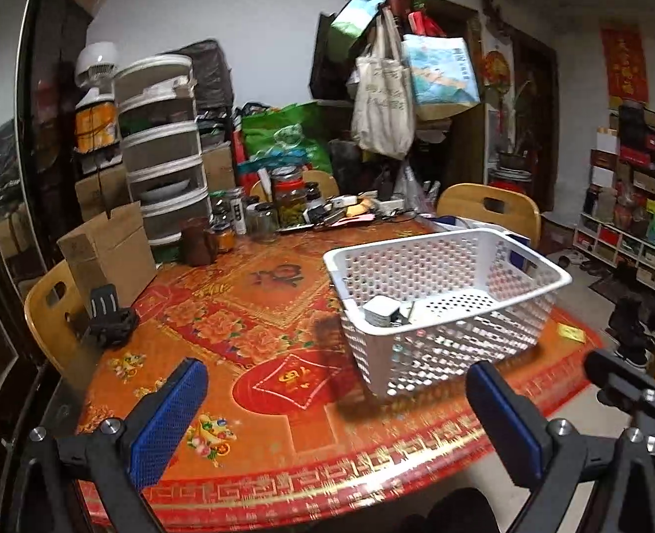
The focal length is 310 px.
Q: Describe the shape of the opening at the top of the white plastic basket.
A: It is roughly rectangular with rounded corners.
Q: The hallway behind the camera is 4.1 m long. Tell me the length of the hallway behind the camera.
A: The hallway behind the camera is 4.1 m long.
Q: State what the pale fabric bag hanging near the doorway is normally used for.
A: It is normally used for carrying shopping or other belongings.
Q: I'd like to know which is nearer the camera: the worktop near 246,325 or the spot at 417,85.
A: The worktop near 246,325.
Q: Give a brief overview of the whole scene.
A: A cluttered room is seen past two dark gripper fingers with blue pads. A table with a red and orange patterned cover holds a perforated basket, a cardboard box and a crowd of jars and small items. Wooden chairs stand around it, with hanging bags, stacked drawers and shoes further back.
Q: Which object has the greater depth, the spot at 346,443 or the spot at 372,106?
A: The spot at 372,106.
Q: I need to know: is the spot at 314,152 over 1000 millimeters from the camera?
A: Yes.
Q: which is deeper the spot at 455,458 or the spot at 417,267
A: The spot at 417,267.
